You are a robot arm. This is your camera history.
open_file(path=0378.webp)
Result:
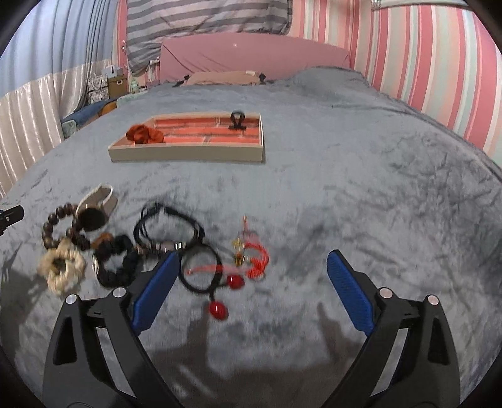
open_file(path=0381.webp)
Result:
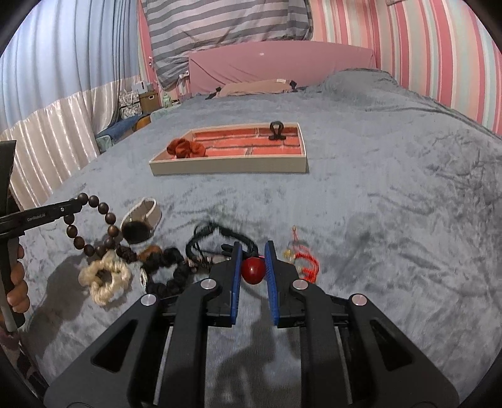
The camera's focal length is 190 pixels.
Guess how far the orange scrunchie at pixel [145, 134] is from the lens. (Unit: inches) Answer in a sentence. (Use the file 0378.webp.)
The photo places the orange scrunchie at pixel [145, 134] at a depth of 14 in.

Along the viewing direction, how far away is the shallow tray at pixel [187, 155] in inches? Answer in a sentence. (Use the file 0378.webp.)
Along the camera's viewing axis, the shallow tray at pixel [187, 155] is 13 in out.

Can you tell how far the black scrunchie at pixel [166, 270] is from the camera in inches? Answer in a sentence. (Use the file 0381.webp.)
The estimated depth of the black scrunchie at pixel [166, 270] from the camera is 8 in.

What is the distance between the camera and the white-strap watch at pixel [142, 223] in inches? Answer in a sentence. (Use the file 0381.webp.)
Along the camera's viewing axis, the white-strap watch at pixel [142, 223] is 9 in out.

